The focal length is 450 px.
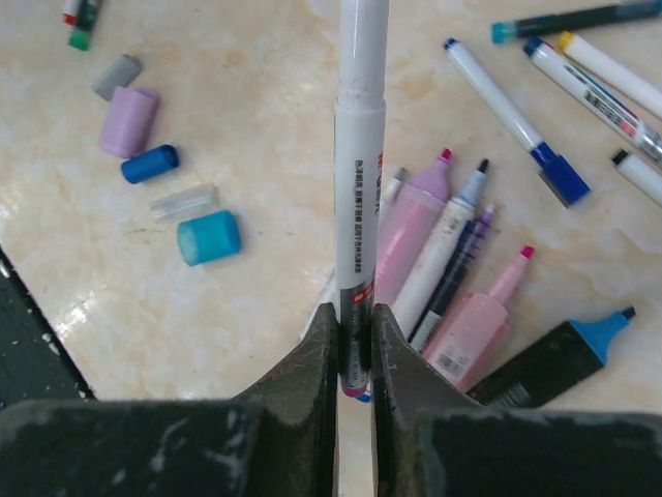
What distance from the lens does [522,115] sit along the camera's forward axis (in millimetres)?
214

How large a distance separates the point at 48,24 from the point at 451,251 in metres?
0.308

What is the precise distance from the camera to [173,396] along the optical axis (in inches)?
11.12

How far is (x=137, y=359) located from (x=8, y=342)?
3.99 inches

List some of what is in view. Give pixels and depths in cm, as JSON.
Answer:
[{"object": "white pen", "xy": [359, 197], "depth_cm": 9.6}]

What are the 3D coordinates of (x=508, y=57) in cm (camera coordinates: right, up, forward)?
(9.1, 9.8, 22.2)

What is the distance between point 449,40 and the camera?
0.223 metres

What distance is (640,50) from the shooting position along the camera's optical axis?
203 millimetres

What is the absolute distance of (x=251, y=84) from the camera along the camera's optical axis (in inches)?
10.56

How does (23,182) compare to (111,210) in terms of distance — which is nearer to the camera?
(111,210)

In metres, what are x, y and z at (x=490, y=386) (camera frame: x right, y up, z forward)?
(0.078, -0.067, 0.211)

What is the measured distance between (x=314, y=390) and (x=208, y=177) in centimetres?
22.0

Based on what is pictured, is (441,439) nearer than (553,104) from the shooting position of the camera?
Yes

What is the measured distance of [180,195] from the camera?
27.8cm

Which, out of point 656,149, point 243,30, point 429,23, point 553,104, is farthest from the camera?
point 243,30

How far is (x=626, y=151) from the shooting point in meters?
0.198

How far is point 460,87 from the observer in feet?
0.754
